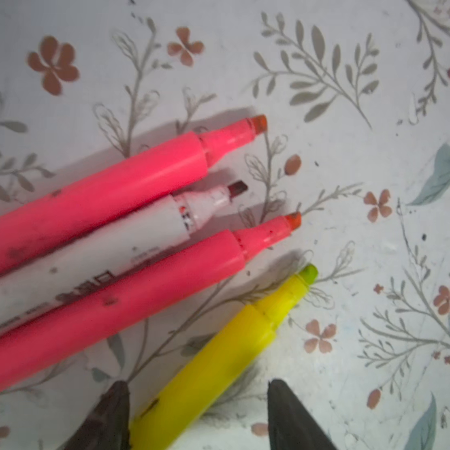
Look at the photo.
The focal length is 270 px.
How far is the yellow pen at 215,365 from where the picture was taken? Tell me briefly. That's 3.6 inches.
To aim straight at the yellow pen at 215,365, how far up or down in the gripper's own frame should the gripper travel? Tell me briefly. Moving 0.5 inches up aligns it.
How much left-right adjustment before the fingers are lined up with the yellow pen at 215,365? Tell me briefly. About 0.2 inches right.
